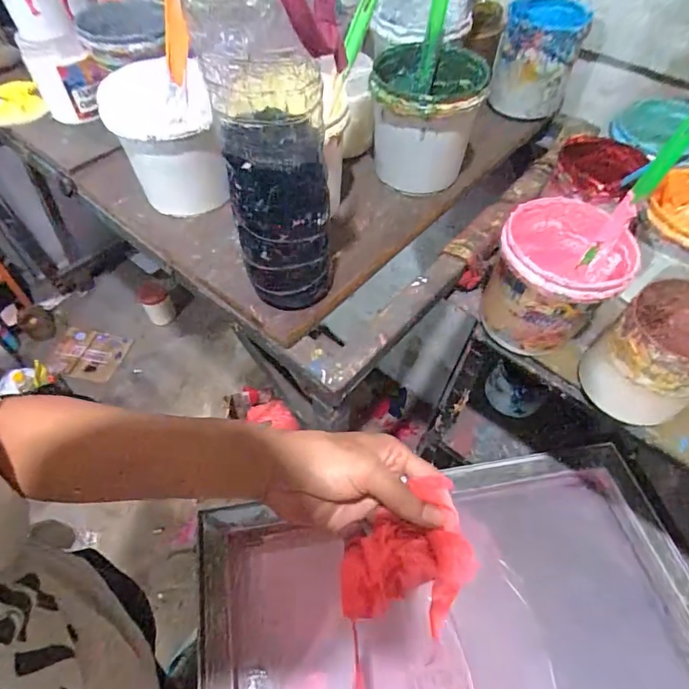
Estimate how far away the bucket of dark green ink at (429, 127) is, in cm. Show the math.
Edge pixels: (418, 42), (418, 195)
True size: about 18.5 cm
Size in pixels = 195 - 42 = 153 px
Focal length: about 460 px
Distance from the camera = focal length * true size / size in pixels = 460 * 18.5 / 153 = 55.6 cm
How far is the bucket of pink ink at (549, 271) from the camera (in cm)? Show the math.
Edge pixels: (491, 271), (638, 271)
True size: about 16.1 cm
Size in pixels = 638 - 491 = 147 px
Distance from the camera = focal length * true size / size in pixels = 460 * 16.1 / 147 = 50.4 cm
